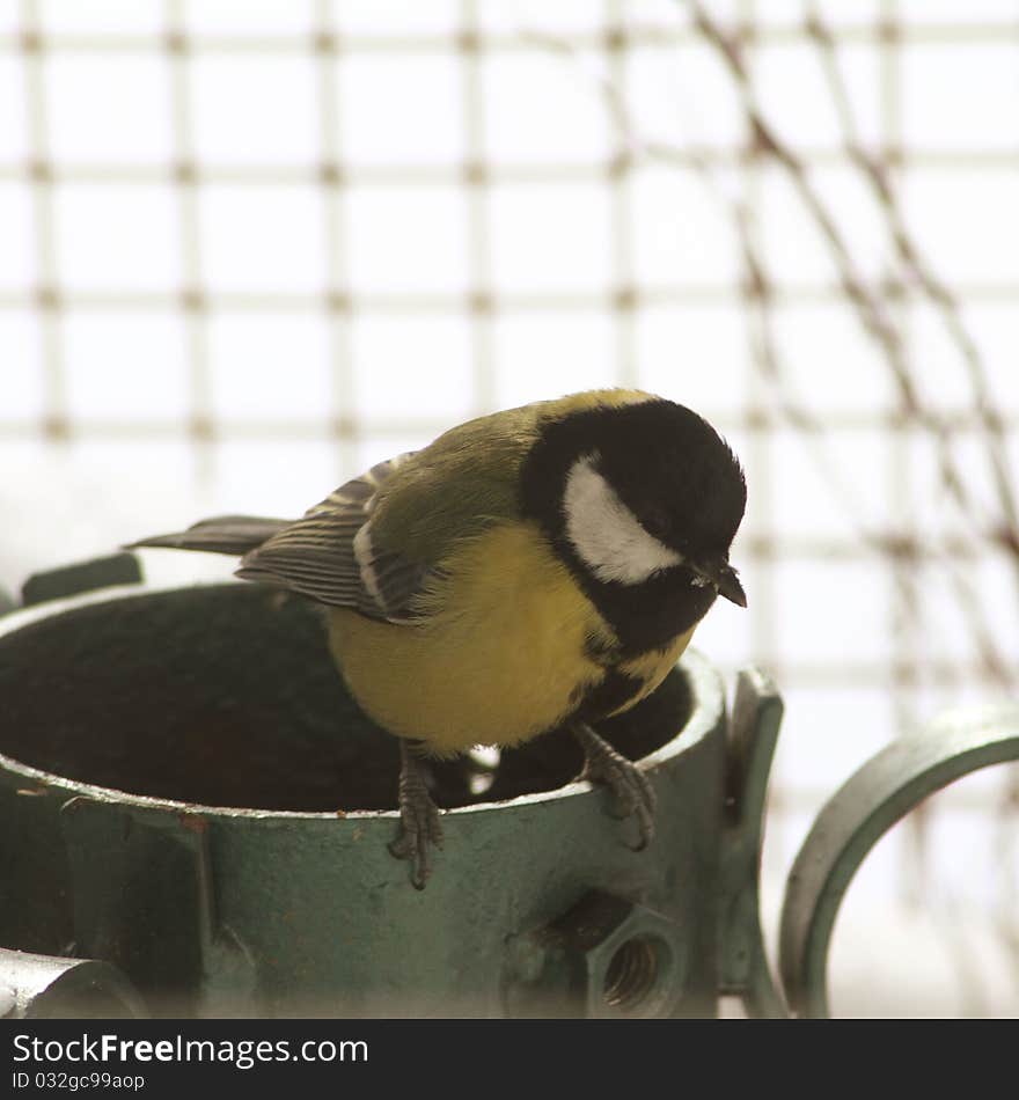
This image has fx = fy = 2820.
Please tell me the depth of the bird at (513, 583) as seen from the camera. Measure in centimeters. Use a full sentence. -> In this image, the depth of the bird at (513, 583) is roughly 48.7 centimeters.
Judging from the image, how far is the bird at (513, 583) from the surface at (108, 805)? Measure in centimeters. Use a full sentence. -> The distance of the bird at (513, 583) from the surface at (108, 805) is about 10.8 centimeters.
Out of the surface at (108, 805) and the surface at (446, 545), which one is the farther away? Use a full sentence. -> Comparing the surface at (446, 545) and the surface at (108, 805), the more distant object is the surface at (446, 545).
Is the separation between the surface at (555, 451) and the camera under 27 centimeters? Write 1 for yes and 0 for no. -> 0
